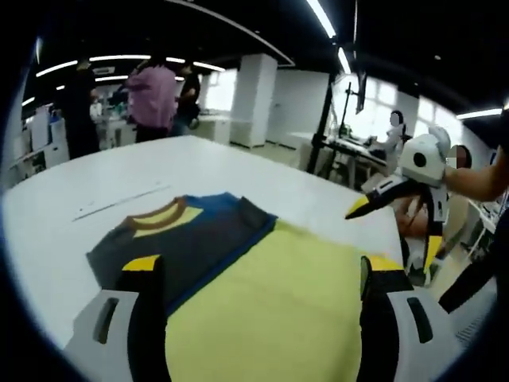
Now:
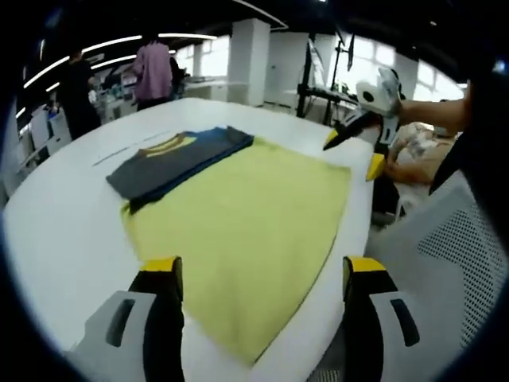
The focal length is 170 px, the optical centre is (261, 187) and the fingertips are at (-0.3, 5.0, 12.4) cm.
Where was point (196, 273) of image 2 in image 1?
out of view
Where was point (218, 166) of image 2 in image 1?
[233, 272]
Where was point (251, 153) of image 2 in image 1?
[273, 243]
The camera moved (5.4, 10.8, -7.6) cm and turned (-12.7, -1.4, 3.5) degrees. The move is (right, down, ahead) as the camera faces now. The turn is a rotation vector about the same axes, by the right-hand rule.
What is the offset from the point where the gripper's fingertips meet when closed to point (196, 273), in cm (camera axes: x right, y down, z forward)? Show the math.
In image 1: out of view, so can't triangulate
Depth ~ 14.4 cm
Right of the camera ~ -6.5 cm
Down from the camera ~ 8.6 cm
From the fingertips = (right, down, depth) - fingertips = (-6.5, 8.6, 14.4) - (-0.3, 5.0, 12.4) = (-6.2, 3.6, 2.0) cm
Between the fingers? no
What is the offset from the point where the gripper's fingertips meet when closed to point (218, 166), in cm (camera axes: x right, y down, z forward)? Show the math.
In image 1: (233, 272)
Lens distortion: too large to triangulate
Depth ~ 30.2 cm
Right of the camera ~ -7.9 cm
Down from the camera ~ -3.7 cm
From the fingertips = (right, down, depth) - fingertips = (-7.9, -3.7, 30.2) - (-0.3, 5.0, 12.4) = (-7.6, -8.7, 17.8) cm
Between the fingers? no
